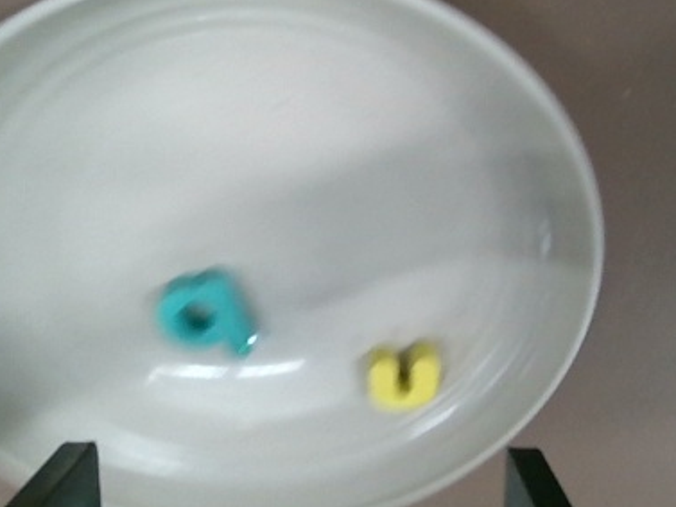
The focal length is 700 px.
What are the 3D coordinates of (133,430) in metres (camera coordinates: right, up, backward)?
(-0.070, -0.061, -0.244)

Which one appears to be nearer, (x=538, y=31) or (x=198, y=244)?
(x=538, y=31)

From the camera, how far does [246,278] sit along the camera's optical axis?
217 mm

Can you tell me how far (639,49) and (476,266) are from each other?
0.079 meters

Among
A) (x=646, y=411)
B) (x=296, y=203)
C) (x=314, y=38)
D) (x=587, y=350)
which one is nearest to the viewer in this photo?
(x=314, y=38)

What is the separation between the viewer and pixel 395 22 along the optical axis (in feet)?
0.548

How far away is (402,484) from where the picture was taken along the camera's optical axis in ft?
0.833

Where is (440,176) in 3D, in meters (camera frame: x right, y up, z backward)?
(0.030, 0.023, -0.201)

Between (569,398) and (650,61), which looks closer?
(650,61)

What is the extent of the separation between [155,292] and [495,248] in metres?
0.106

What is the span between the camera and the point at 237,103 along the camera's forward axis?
18.4 centimetres

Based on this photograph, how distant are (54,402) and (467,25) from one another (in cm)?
17.5

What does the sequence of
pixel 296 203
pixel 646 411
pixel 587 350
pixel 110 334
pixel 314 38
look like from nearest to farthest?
pixel 314 38
pixel 296 203
pixel 110 334
pixel 587 350
pixel 646 411

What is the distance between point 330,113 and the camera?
0.616 feet

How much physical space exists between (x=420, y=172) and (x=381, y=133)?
0.057ft

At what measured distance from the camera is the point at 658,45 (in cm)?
18.8

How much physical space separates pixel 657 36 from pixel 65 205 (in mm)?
172

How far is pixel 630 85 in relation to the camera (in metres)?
0.194

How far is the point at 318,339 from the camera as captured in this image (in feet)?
0.763

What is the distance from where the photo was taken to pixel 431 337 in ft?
0.769

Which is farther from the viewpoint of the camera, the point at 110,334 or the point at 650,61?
the point at 110,334

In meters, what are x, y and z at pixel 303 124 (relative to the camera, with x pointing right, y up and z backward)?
(-0.009, 0.036, -0.189)

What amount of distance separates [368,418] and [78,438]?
3.90 inches
